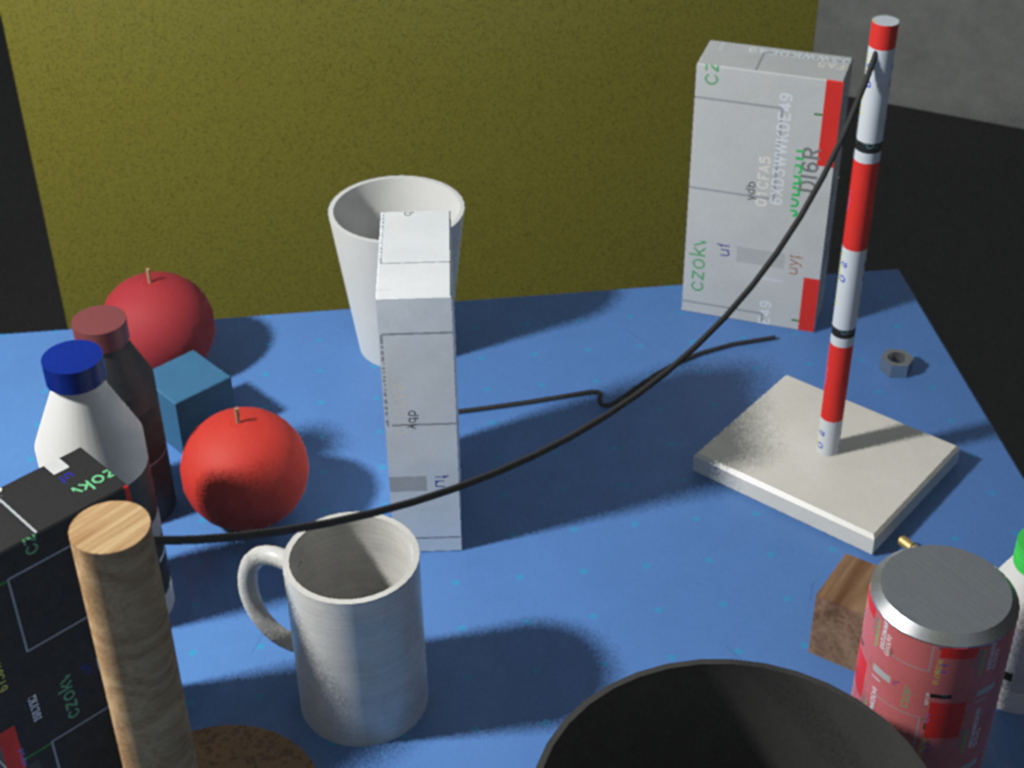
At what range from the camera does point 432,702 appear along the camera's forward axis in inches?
32.16

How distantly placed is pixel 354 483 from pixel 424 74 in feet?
1.62

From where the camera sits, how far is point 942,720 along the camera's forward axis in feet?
2.33

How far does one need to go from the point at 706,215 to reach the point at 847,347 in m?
0.19

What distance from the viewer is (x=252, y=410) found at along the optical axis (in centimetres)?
91.3

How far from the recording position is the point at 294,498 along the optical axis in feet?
2.98

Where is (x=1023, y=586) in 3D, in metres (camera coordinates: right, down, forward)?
(0.250, 0.099, 0.768)

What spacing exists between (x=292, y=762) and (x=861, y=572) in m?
0.31

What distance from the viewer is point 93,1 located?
1.26 metres

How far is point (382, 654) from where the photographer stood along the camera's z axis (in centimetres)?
76.0

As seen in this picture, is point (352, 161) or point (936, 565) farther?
point (352, 161)

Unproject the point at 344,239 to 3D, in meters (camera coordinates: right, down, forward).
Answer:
(-0.107, -0.092, 1.001)

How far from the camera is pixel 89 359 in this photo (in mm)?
777

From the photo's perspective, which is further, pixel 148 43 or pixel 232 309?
pixel 232 309

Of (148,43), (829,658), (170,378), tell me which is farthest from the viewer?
(148,43)

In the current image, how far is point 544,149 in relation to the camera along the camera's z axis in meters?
1.39

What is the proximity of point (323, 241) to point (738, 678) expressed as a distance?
2.627 feet
